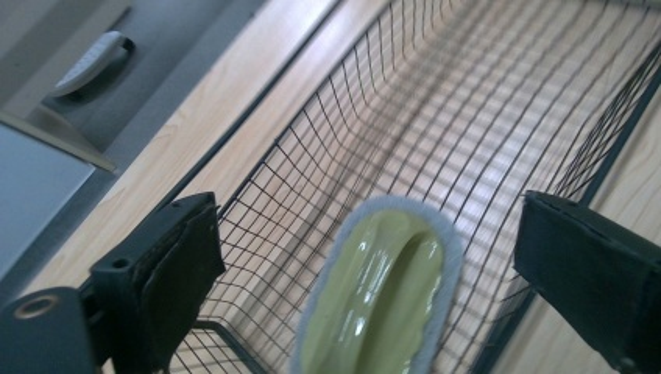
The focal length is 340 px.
Input: What is the depth separation between the spot at (544, 89) and the spot at (89, 58), the farther of the two?
Output: 46.9 inches more distance.
Input: Quick one: depth of the spot at (462, 186)?
Output: The spot at (462, 186) sits about 9.0 inches away.
Input: Which is closer: the spot at (189, 17), the spot at (30, 178)?
Output: The spot at (30, 178).
Input: depth from camera for the spot at (240, 50)
Output: The camera is 14.3 inches from the spot at (240, 50).
